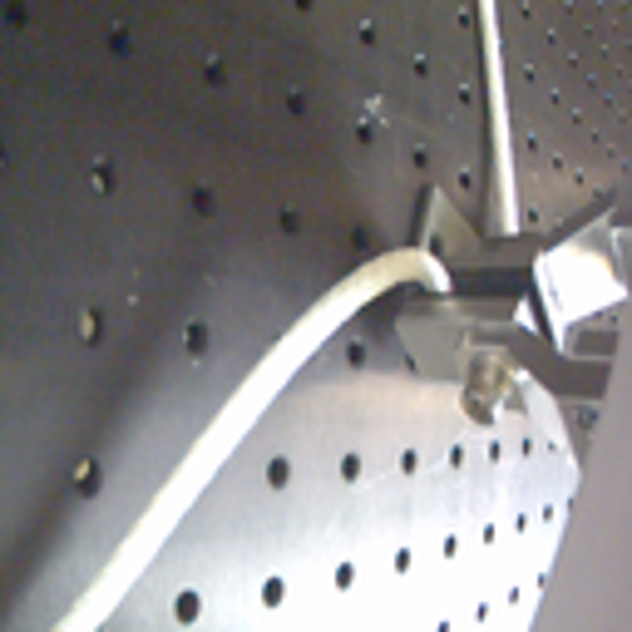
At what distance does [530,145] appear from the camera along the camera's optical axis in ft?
0.701

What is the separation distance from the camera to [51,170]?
0.100 m

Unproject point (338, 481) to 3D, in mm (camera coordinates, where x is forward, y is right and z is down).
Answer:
(143, 8, 35)

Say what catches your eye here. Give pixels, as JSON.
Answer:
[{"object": "cable", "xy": [239, 417]}]

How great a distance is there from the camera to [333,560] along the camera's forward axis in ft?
0.466

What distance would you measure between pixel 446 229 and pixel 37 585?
5.57 inches

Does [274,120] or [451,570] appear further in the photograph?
[451,570]

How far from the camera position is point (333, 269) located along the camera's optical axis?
0.470 ft

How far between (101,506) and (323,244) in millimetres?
77

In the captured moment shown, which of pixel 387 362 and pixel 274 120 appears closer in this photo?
pixel 274 120

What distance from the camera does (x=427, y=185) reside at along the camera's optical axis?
0.165 metres

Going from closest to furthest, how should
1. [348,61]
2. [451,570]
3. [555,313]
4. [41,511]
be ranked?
[41,511]
[555,313]
[348,61]
[451,570]

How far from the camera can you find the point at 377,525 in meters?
0.152

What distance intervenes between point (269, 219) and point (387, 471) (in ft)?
0.224

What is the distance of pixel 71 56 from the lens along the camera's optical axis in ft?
0.334

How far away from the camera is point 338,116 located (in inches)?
5.73

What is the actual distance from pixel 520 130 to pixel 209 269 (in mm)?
149

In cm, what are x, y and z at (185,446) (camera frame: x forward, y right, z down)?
(11.7, -2.9, 2.3)
